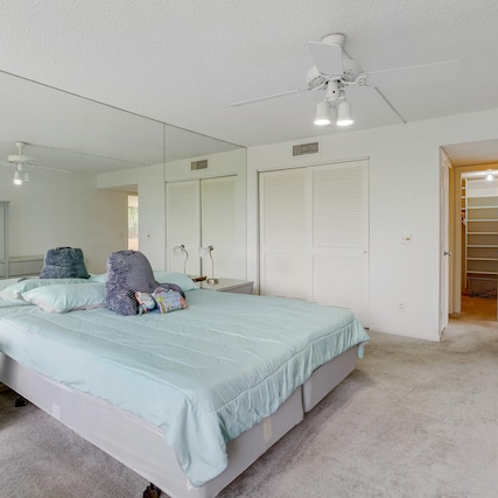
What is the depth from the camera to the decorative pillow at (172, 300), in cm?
301.2
